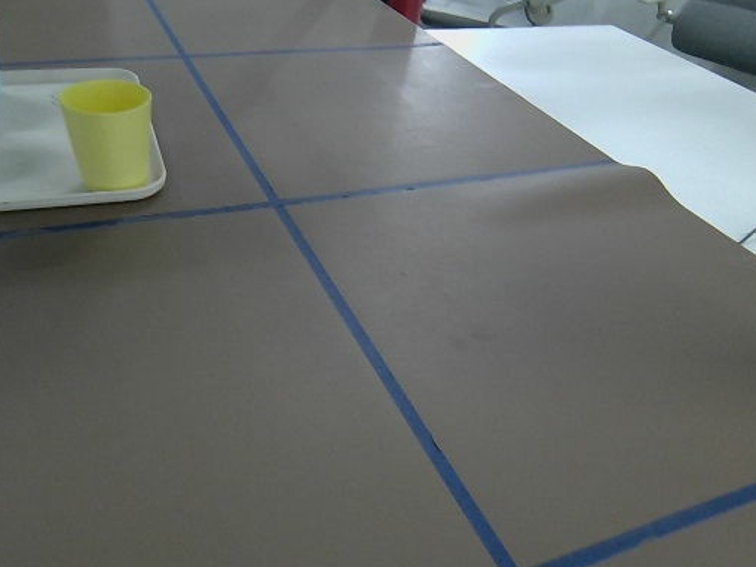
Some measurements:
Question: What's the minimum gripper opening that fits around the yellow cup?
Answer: approx. 6.5 cm

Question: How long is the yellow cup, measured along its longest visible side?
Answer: approx. 9.8 cm

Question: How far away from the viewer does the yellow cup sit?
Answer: approx. 61.5 cm

